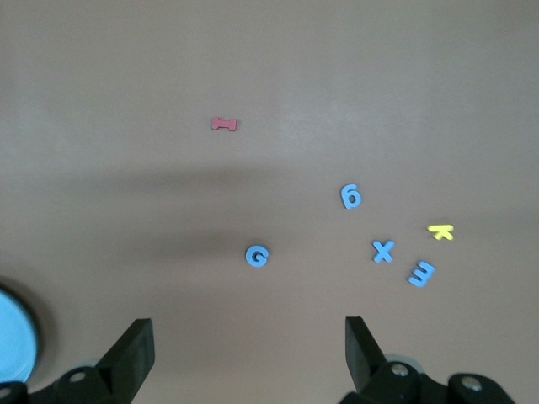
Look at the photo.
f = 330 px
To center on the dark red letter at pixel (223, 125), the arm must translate left.
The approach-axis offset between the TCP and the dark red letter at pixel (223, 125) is 300 millimeters.
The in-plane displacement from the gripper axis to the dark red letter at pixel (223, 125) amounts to 52 millimeters left and 132 millimeters up.
